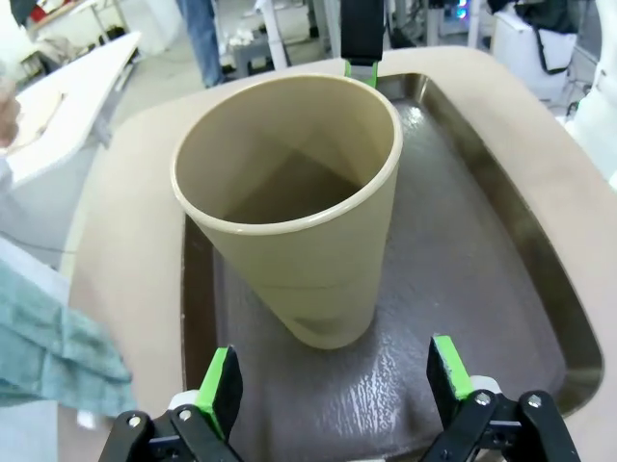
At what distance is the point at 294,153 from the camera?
6.94 inches

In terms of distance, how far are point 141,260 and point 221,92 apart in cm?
28.1

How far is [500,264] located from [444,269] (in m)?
0.049

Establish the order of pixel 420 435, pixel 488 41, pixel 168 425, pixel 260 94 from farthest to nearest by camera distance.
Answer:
pixel 488 41, pixel 420 435, pixel 260 94, pixel 168 425

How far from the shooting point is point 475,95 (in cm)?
39.1

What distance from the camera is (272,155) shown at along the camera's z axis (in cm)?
17.2

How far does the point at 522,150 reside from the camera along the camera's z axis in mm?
327

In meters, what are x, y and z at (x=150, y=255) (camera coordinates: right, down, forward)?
(-0.149, 0.018, 0.311)

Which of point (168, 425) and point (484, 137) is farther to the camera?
point (484, 137)

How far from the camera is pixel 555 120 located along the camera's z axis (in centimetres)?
34.9

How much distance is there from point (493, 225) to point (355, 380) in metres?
0.175

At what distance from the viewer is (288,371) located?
9.17 inches

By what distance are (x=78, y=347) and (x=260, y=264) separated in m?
0.200

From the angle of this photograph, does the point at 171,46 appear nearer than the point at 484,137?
No

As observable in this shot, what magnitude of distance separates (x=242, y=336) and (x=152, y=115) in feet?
1.235

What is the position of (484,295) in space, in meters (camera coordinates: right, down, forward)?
(0.134, 0.044, 0.241)

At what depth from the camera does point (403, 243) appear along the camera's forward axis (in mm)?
277

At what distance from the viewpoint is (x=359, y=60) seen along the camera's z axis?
0.203 meters

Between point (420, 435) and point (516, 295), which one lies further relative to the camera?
point (516, 295)

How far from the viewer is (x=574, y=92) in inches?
65.63

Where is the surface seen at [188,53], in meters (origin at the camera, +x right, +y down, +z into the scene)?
(-1.102, -1.698, 2.821)

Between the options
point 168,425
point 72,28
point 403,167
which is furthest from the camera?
point 72,28
